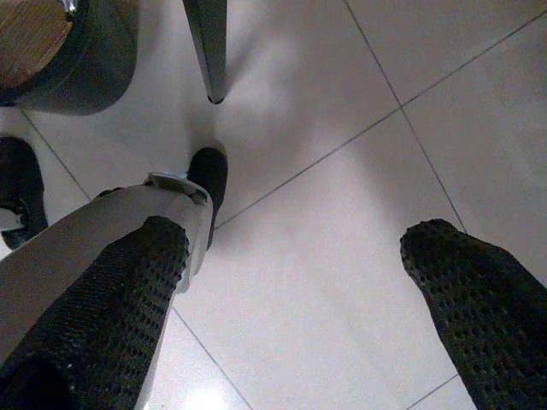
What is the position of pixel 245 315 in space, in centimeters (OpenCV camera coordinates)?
(-5.0, 20.6, 62.1)

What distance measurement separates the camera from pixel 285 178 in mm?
582

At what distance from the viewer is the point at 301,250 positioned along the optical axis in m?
0.61

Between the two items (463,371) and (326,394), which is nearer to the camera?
(463,371)

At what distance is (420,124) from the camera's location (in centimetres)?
58.5

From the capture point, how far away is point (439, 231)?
89 millimetres

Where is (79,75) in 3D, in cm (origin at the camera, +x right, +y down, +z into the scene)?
(-22.8, -14.7, 40.3)

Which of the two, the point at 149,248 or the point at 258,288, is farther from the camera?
the point at 258,288

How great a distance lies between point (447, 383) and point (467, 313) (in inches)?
29.75

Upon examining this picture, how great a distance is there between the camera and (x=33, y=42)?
0.46 meters

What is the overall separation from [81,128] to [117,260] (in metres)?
0.54

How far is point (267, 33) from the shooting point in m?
0.53

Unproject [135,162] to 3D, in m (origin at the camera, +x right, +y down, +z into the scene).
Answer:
(-0.219, -0.061, 0.548)

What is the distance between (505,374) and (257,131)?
0.52 meters

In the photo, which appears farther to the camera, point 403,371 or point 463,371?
point 403,371

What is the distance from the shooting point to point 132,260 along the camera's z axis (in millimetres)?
74

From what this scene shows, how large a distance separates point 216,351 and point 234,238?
216mm

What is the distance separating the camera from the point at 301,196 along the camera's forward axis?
58.7cm

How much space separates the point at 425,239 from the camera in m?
0.09

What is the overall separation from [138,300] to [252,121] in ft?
1.67

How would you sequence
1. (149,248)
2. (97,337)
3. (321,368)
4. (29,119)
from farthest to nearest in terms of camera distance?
(321,368) → (29,119) → (149,248) → (97,337)

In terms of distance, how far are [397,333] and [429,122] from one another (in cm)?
39.1

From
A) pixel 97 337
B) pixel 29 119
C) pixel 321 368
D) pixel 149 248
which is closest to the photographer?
pixel 97 337
